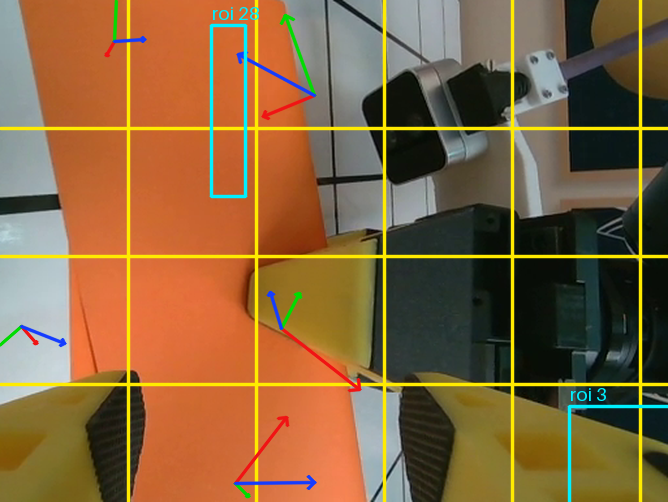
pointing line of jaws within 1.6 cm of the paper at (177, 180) no
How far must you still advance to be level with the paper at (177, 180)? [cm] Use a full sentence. The approach depth from the fingertips to the paper at (177, 180) is about 6.6 cm.
